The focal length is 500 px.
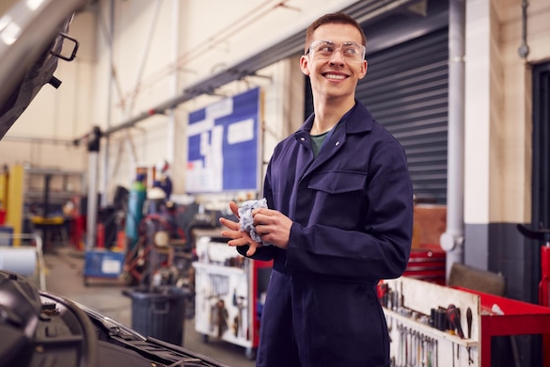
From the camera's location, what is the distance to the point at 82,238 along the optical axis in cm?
1337

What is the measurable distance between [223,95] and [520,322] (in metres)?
5.85

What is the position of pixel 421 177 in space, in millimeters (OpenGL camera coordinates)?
(1308, 55, -4499)

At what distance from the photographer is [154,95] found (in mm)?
10214

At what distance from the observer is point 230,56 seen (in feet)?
24.2

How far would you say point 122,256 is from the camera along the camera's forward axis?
7578 mm

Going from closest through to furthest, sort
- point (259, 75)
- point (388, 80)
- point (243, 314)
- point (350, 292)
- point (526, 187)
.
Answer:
point (350, 292), point (526, 187), point (243, 314), point (388, 80), point (259, 75)

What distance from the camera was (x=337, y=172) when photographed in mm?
1342

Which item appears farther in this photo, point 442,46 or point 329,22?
point 442,46

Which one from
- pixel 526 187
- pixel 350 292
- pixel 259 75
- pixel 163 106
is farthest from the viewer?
pixel 163 106

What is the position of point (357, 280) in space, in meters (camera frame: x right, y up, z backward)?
(0.21, -0.25, -1.29)

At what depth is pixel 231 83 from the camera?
736 cm

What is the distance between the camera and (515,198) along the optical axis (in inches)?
135

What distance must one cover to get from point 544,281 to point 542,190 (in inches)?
32.5

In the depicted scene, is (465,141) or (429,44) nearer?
(465,141)

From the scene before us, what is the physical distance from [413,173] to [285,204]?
3.33m

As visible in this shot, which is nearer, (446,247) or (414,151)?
(446,247)

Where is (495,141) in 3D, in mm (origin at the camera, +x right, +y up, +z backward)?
(1501, 286, -3446)

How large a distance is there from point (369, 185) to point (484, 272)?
6.94 ft

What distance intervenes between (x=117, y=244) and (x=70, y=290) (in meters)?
3.22

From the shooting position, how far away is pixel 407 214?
1265 millimetres

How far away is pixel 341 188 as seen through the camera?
132 centimetres

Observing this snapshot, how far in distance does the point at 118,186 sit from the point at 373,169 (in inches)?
390
